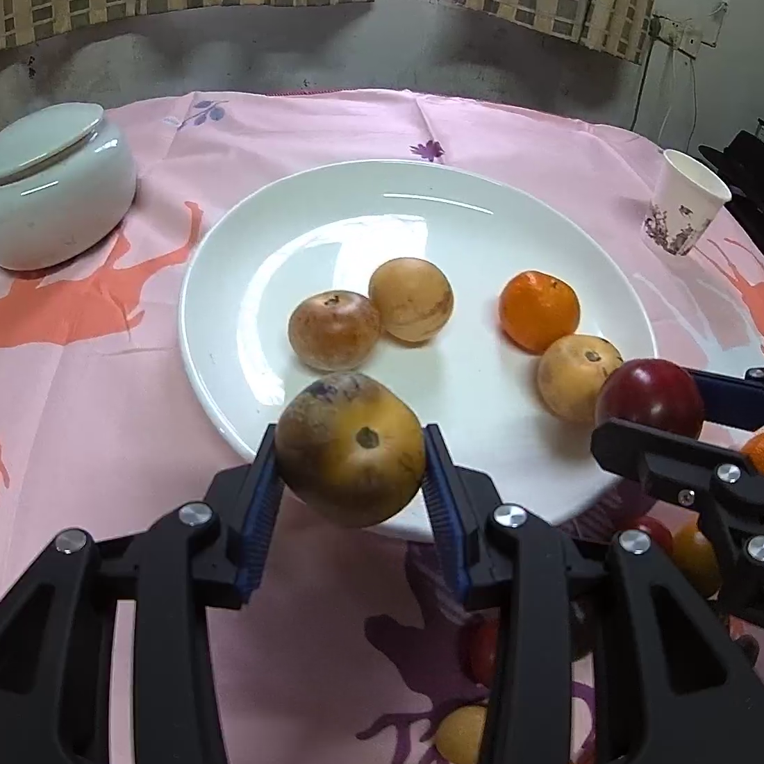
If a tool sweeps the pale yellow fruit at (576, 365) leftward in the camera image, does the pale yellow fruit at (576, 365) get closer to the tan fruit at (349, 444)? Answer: yes
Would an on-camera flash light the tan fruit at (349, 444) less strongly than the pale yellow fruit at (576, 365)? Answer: no
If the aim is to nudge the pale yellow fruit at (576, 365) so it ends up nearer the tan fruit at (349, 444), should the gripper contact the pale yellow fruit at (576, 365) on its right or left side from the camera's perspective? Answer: right
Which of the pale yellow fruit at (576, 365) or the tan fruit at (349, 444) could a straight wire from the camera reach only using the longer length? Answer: the pale yellow fruit
